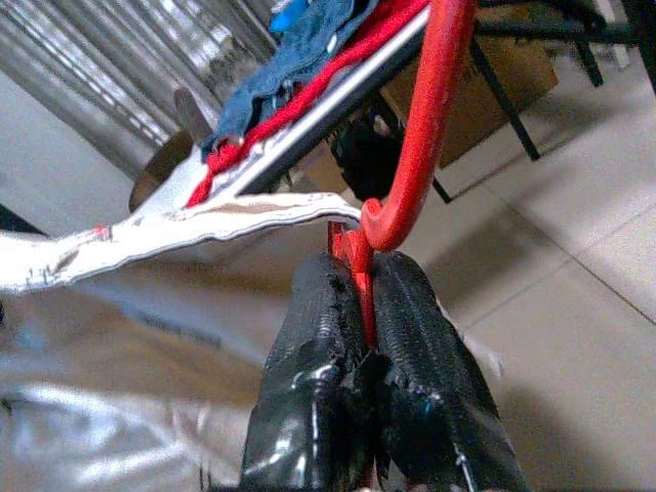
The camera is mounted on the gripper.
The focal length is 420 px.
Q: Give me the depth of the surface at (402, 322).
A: 67 mm.
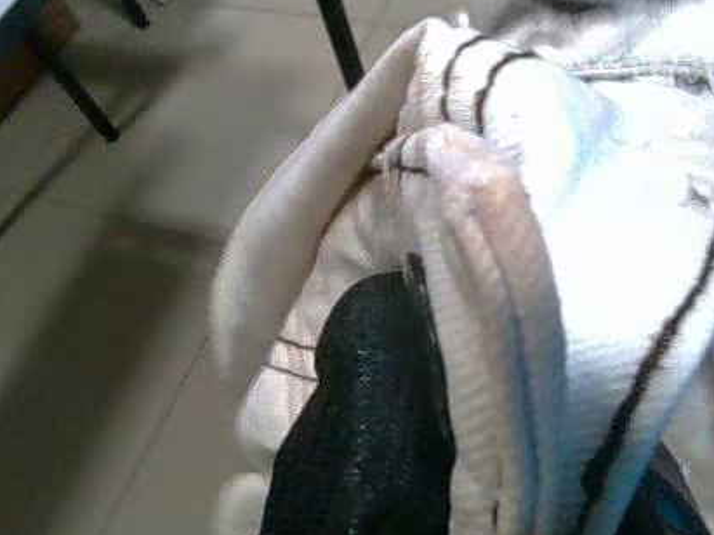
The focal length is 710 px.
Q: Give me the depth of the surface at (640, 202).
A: 71 mm.
